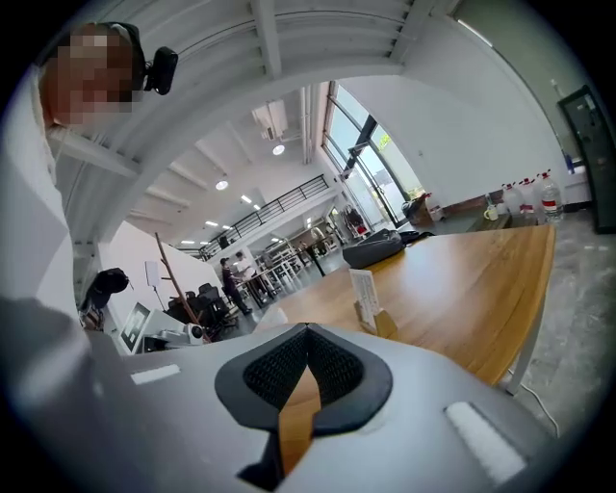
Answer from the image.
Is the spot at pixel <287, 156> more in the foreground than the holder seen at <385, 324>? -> No.
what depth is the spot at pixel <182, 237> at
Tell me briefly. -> From the lens, the spot at pixel <182, 237> is about 5.70 meters away.
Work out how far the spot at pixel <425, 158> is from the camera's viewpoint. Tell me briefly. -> The depth of the spot at pixel <425, 158> is 1.95 meters.
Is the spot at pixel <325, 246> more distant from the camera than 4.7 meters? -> Yes.
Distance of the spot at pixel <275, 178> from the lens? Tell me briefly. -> The spot at pixel <275, 178> lies at roughly 6.18 meters from the camera.
